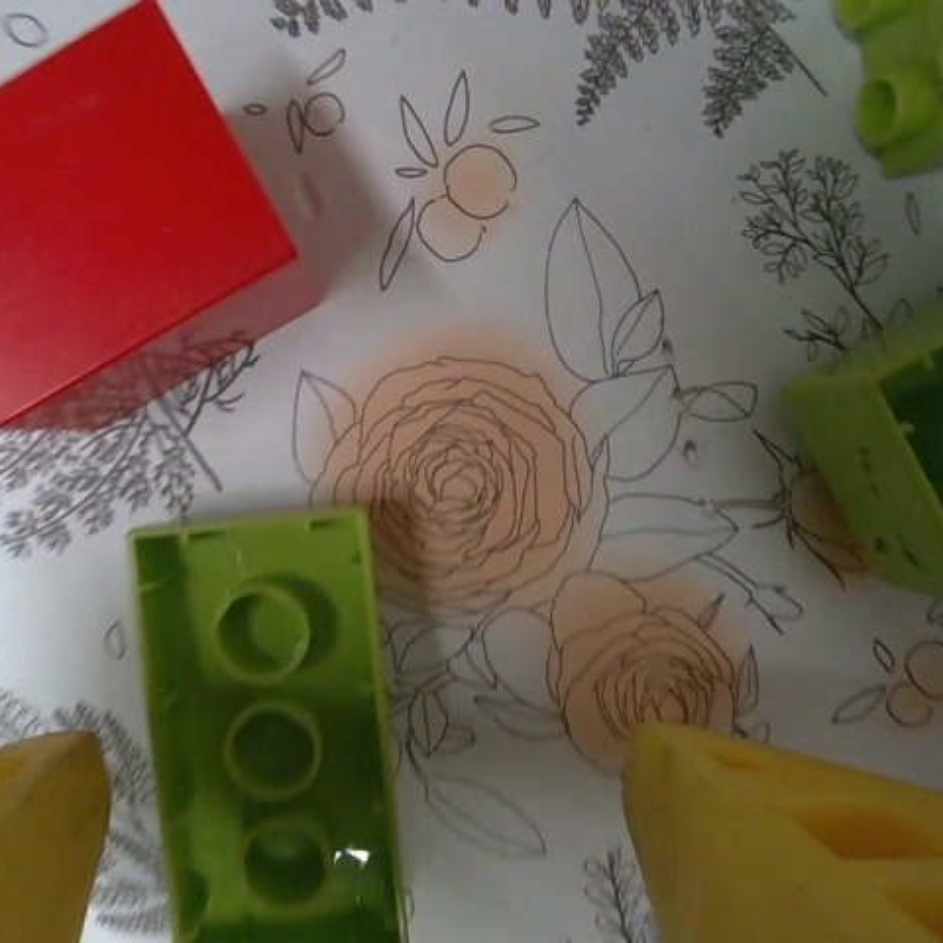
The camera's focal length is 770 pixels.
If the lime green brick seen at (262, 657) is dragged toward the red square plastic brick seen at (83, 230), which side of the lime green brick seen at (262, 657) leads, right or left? Left.
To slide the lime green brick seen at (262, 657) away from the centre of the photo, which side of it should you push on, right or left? Right.
